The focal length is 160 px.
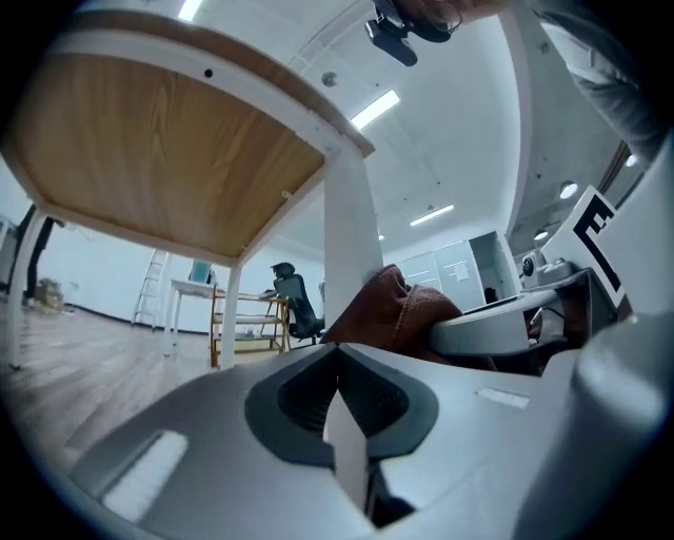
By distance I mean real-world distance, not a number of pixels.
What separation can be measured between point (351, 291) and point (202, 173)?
1.300 feet

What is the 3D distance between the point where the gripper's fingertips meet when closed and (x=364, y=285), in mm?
54

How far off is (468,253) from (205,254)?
530.1 centimetres

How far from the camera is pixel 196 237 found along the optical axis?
0.496 m

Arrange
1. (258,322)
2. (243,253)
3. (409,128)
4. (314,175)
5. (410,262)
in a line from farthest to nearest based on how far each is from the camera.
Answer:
1. (410,262)
2. (409,128)
3. (258,322)
4. (243,253)
5. (314,175)

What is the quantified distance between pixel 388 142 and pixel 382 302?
3.743m

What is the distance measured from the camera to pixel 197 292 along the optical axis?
135.5 centimetres

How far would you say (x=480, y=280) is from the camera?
10.891 ft

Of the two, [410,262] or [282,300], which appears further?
[410,262]

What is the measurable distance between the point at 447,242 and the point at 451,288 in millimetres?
1390

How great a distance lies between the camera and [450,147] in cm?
254.1

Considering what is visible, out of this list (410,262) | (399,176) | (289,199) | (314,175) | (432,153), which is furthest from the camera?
(410,262)

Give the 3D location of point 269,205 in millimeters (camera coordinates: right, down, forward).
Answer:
(-172, -161, 386)

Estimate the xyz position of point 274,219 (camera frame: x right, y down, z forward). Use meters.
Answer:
(-0.166, -0.129, 0.415)

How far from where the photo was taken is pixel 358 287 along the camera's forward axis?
0.473 ft

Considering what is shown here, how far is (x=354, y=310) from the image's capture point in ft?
0.450

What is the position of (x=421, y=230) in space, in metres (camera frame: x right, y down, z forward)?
(2.870, -1.187, 4.791)

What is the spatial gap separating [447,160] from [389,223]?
265.7 cm

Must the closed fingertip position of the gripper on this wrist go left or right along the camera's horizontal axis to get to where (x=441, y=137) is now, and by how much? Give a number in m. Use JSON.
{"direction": "right", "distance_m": 2.222}

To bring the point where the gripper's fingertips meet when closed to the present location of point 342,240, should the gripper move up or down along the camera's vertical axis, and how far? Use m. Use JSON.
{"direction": "up", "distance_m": 0.081}

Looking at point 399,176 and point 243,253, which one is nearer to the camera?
point 243,253

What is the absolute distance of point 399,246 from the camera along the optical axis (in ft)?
17.255

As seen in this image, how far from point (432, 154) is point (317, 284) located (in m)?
4.775

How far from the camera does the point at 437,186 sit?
142.42 inches

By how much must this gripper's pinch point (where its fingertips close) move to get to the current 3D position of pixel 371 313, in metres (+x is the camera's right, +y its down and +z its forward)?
(0.024, -0.012, 0.023)

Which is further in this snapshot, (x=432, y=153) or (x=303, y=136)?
(x=432, y=153)

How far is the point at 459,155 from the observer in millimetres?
2669
